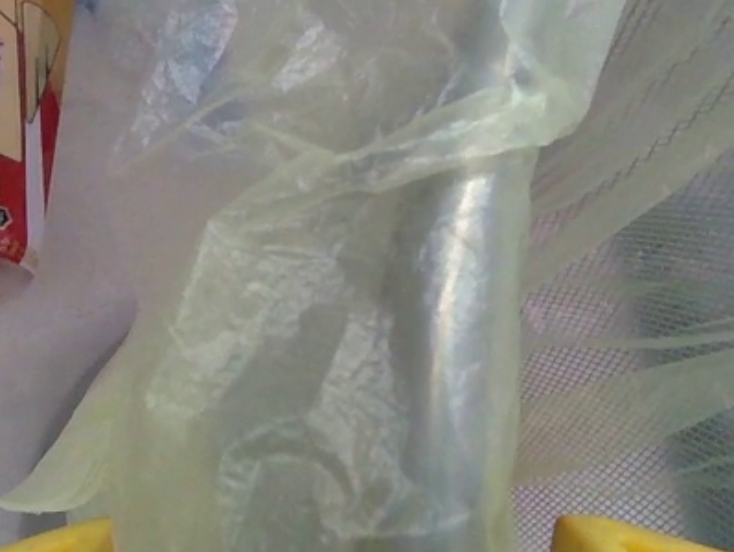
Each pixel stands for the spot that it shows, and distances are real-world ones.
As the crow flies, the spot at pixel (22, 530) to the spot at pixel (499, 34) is 28 centimeters.
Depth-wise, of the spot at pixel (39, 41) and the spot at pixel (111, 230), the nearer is the spot at pixel (39, 41).
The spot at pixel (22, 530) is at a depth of 28 centimeters.
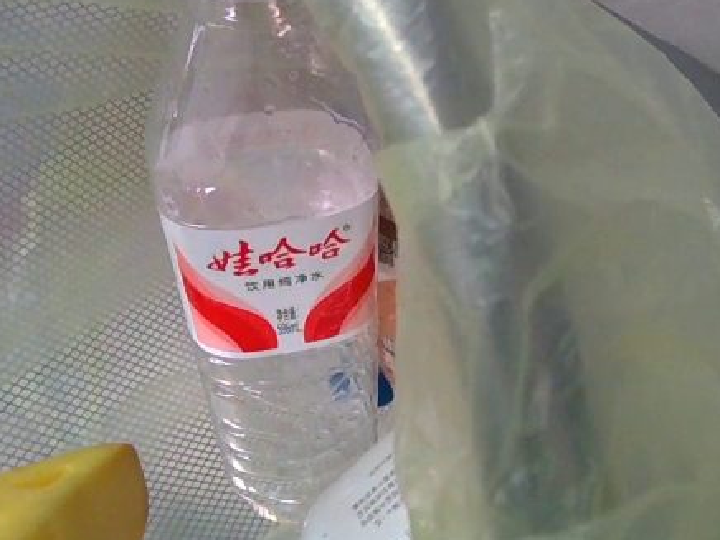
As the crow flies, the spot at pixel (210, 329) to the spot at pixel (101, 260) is 11 centimeters.
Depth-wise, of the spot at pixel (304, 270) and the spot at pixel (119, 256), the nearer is the spot at pixel (304, 270).
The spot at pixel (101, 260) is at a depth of 27 centimeters.
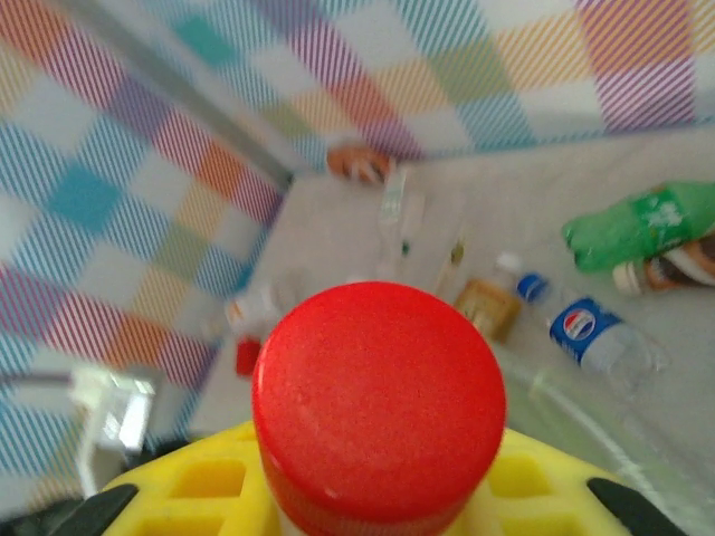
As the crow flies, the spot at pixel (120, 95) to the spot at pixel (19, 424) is 51 centimeters.
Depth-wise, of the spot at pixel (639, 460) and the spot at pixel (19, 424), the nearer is the spot at pixel (639, 460).
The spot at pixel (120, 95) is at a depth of 69 centimeters.
